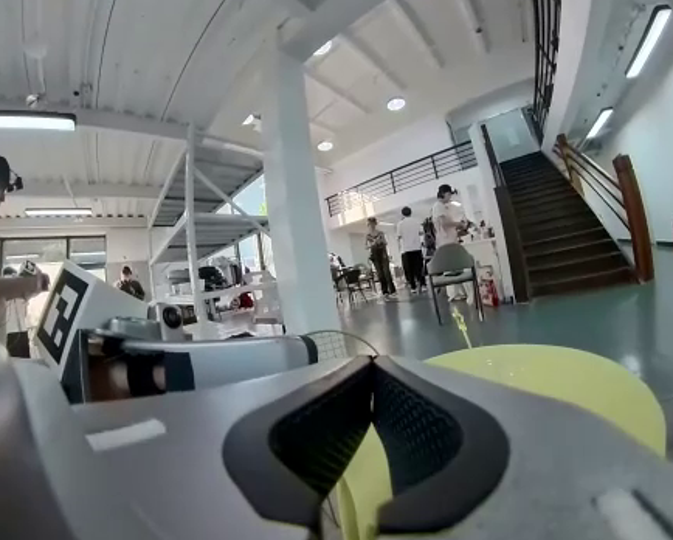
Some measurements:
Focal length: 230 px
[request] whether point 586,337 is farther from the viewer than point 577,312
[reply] No.
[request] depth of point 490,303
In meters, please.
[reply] Approximately 2.17 meters.
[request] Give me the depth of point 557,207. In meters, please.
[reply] Approximately 2.49 meters.
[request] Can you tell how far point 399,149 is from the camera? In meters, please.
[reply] Approximately 6.52 meters.
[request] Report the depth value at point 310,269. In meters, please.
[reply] Approximately 1.26 meters.
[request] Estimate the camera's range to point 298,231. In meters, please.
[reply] Approximately 1.23 meters.
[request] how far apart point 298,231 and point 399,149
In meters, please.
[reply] Approximately 6.70 meters.
